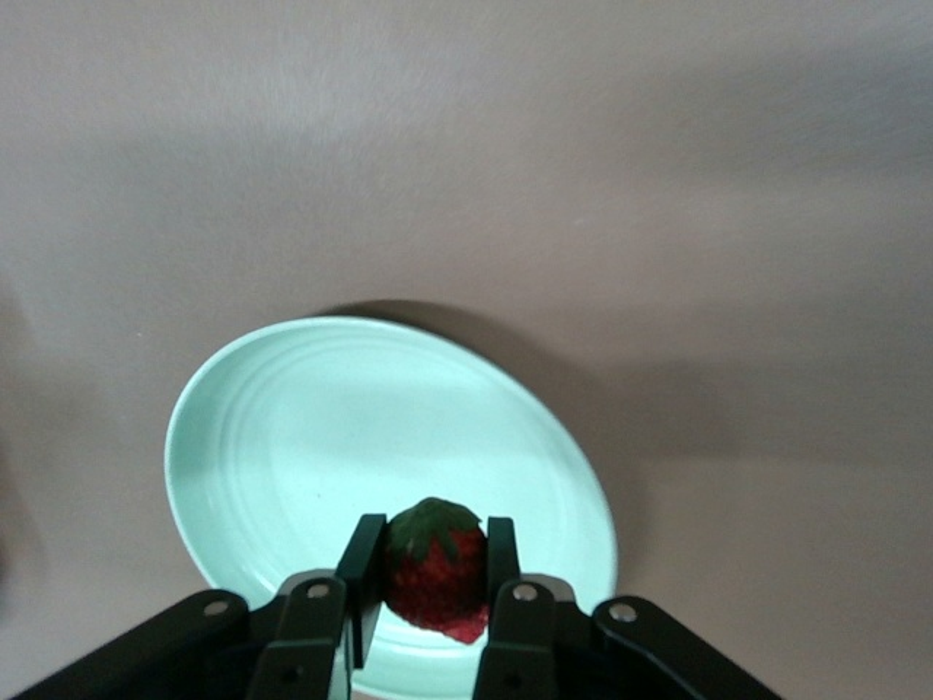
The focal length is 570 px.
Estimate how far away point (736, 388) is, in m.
0.21
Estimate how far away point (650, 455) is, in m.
0.23
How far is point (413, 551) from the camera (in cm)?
14.0
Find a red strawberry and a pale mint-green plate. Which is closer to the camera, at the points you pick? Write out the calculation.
Red strawberry: at (435, 576), depth ~ 13.7 cm
Pale mint-green plate: at (290, 438), depth ~ 25.8 cm
Comparison: 13.7 < 25.8
Closer to the camera: red strawberry
